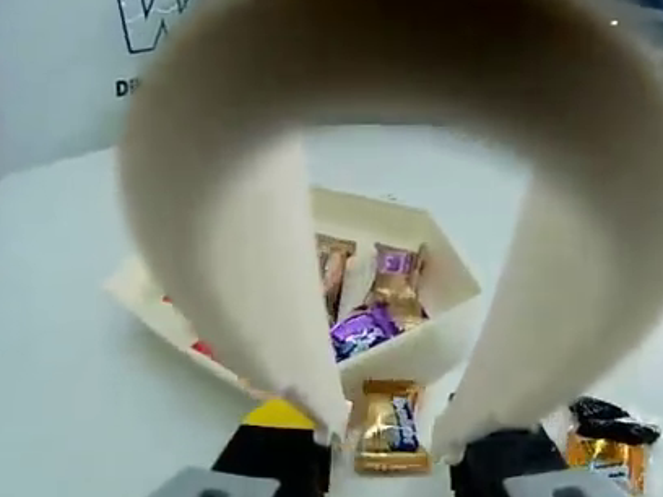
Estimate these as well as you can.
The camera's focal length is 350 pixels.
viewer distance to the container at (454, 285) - 16.8 centimetres
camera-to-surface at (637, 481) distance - 7.0 centimetres
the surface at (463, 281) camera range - 16.4 centimetres
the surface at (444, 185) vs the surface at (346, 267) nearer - the surface at (346, 267)
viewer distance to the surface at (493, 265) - 24.7 centimetres
